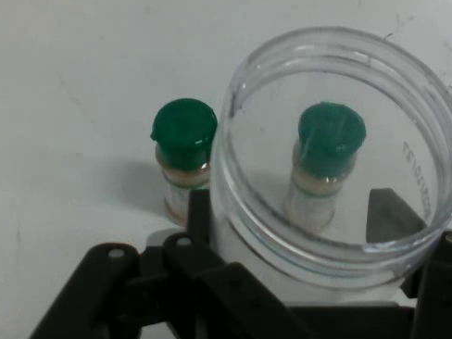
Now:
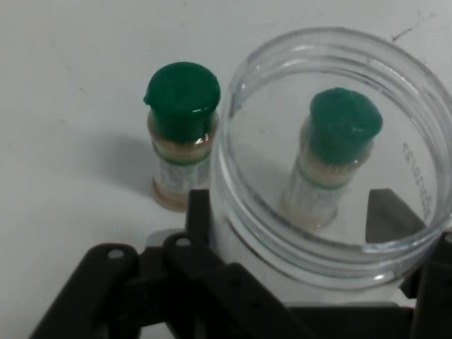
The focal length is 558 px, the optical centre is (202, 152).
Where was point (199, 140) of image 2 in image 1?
[203, 165]
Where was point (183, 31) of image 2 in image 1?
[180, 57]
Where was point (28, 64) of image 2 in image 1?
[40, 102]
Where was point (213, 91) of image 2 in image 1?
[211, 121]
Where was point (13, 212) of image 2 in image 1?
[42, 242]
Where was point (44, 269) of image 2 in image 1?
hidden
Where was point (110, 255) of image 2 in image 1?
on the gripper
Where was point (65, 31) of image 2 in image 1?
[71, 68]
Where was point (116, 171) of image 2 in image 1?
[131, 195]
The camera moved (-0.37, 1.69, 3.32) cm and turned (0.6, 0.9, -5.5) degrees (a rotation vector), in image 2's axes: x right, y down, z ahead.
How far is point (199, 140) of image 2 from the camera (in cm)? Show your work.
In image 1: (203, 165)
Lens distortion: small
Corrected for the turn = (203, 165) rotated by (-0.6, -0.9, 5.5) degrees = (193, 170)
Parallax in y = 170 − 140 = 30 px
Pixels from centre = 170 − 152 = 18 px
Depth = (focal length × move down − pixels from centre × move ahead) ÷ parallax = (558 × 1.69 − 18 × 3.32) ÷ 30 = (943.02 − 59.76) ÷ 30 = 883.26 ÷ 30 = 29.4 cm
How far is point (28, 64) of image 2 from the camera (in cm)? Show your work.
In image 1: (40, 102)
Lens distortion: small
Corrected for the turn = (40, 102) rotated by (-0.6, -0.9, 5.5) degrees = (36, 92)
Parallax in y = 92 − 64 = 28 px
Pixels from centre = 92 − 152 = -60 px
Depth = (focal length × move down − pixels from centre × move ahead) ÷ parallax = (558 × 1.69 − (-60) × 3.32) ÷ 28 = (943.02 − (-199.2)) ÷ 28 = 1142.22 ÷ 28 = 40.8 cm
